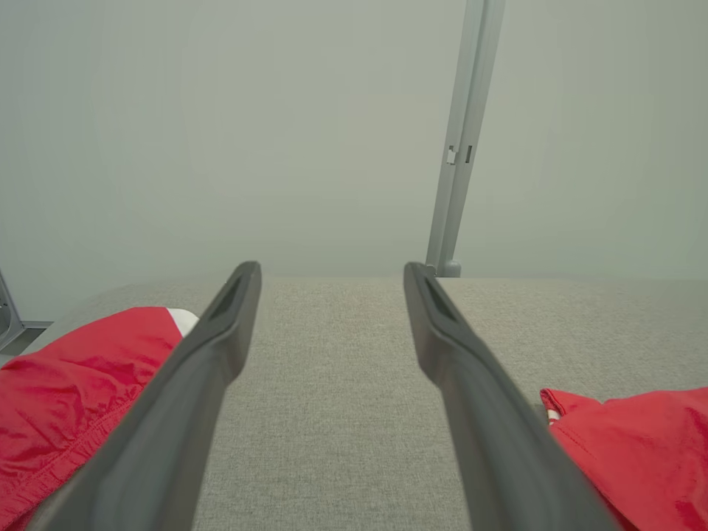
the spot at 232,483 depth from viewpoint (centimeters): 23.3
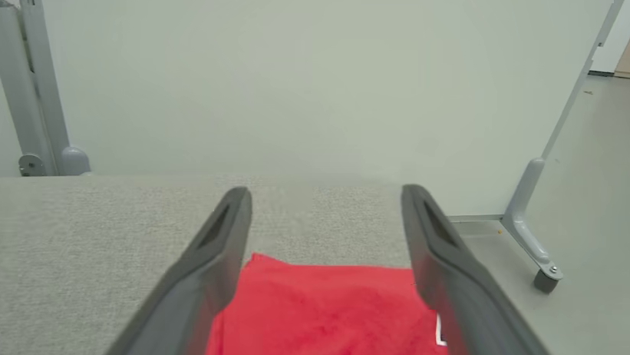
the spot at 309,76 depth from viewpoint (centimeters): 65.2
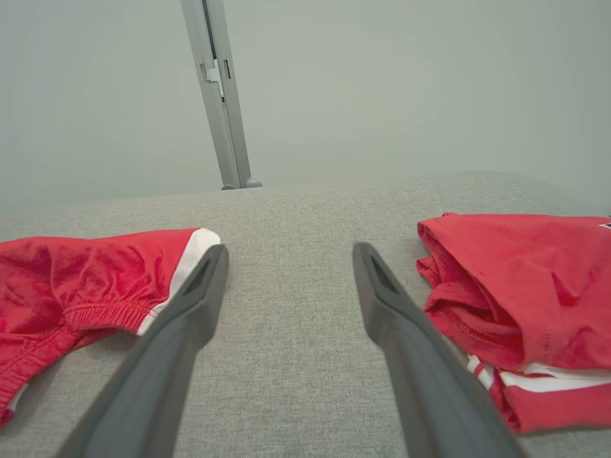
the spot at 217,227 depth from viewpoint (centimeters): 34.3
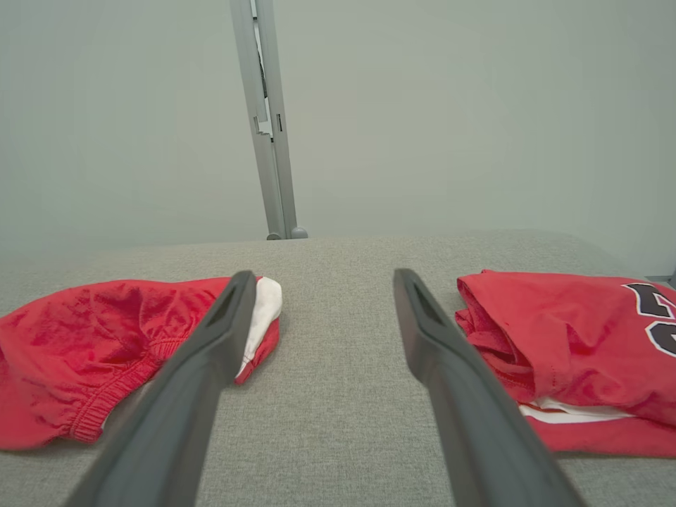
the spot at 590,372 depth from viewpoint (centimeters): 24.4
